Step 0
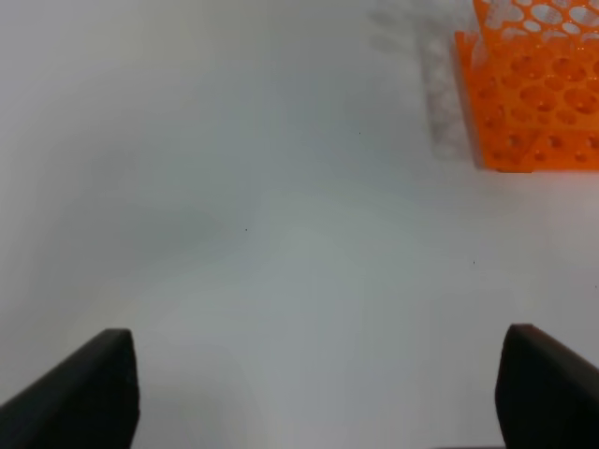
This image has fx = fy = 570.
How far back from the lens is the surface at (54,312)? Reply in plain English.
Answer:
The estimated depth of the surface at (54,312) from the camera is 35.2 cm.
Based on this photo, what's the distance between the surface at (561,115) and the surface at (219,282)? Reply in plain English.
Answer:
The straight-line distance between the surface at (561,115) and the surface at (219,282) is 29.0 cm.
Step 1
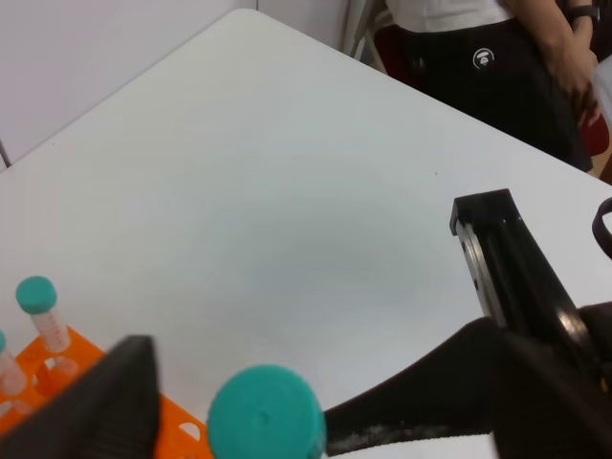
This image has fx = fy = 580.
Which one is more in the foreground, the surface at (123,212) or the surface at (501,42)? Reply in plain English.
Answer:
Weighing the surface at (123,212) against the surface at (501,42) for camera distance, the nearer is the surface at (123,212).
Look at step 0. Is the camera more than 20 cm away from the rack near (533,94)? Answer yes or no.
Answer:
Yes.
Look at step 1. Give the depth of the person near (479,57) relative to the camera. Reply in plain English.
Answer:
The z-distance from the camera to the person near (479,57) is 98.7 cm.
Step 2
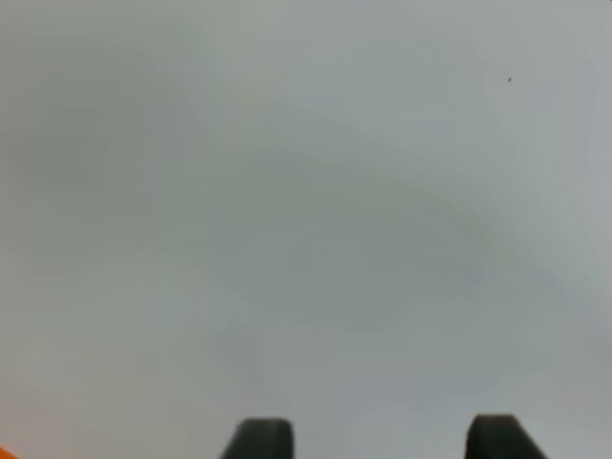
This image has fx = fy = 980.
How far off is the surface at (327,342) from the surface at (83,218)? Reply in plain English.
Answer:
A straight line from the surface at (83,218) to the surface at (327,342) would be 13.2 cm long.
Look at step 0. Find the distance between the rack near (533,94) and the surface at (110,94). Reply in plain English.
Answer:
The distance from the rack near (533,94) to the surface at (110,94) is 33.7 cm.
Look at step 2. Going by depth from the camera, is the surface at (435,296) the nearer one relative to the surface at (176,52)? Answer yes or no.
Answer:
Yes.
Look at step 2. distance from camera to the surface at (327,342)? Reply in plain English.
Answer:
From where the picture was taken, the surface at (327,342) is about 45.1 cm away.
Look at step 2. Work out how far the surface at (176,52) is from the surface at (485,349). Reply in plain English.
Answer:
Measured in 3D, the distance from the surface at (176,52) to the surface at (485,349) is 24.0 cm.
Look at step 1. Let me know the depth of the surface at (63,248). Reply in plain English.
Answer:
The distance between the lens and the surface at (63,248) is 46.5 cm.
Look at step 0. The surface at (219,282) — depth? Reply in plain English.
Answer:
Measured from the camera, the surface at (219,282) is 37.7 cm away.
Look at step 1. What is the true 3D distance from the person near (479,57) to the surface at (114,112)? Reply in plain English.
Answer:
The real-world distance between the person near (479,57) and the surface at (114,112) is approximately 65.7 cm.
